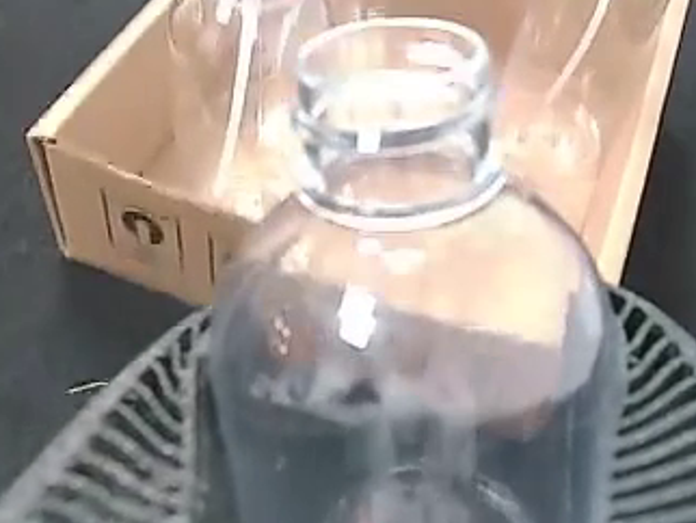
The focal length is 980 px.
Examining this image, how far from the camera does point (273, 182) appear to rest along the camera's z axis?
1.006 feet

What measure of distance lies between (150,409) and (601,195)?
8.93 inches

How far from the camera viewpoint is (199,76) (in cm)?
24.9

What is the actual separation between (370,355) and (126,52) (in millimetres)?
209

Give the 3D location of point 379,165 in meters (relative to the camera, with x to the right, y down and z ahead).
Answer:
(0.003, -0.009, 0.094)

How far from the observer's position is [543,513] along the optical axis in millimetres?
104

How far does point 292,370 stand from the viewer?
0.102 m

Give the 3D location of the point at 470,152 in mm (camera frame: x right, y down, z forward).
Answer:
(12, -11, 95)

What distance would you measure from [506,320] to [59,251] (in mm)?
229

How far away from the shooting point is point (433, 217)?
97 mm

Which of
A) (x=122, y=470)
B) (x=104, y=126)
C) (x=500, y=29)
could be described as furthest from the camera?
(x=500, y=29)

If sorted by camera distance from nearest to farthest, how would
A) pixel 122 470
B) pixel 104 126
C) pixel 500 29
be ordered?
pixel 122 470
pixel 104 126
pixel 500 29

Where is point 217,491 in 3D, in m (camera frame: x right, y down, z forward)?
(-0.013, 0.024, 0.105)

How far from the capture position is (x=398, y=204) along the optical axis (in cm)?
9.6

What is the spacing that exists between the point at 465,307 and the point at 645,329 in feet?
0.084

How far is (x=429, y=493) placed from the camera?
0.334 ft

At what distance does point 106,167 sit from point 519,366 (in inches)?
7.31

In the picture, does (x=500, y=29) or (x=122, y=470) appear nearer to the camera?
(x=122, y=470)

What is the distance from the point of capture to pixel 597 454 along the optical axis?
0.099 meters

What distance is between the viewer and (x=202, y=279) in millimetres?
283

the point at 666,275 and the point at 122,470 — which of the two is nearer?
the point at 122,470

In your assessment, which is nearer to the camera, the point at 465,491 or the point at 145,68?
the point at 465,491

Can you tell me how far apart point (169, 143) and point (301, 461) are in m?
0.239
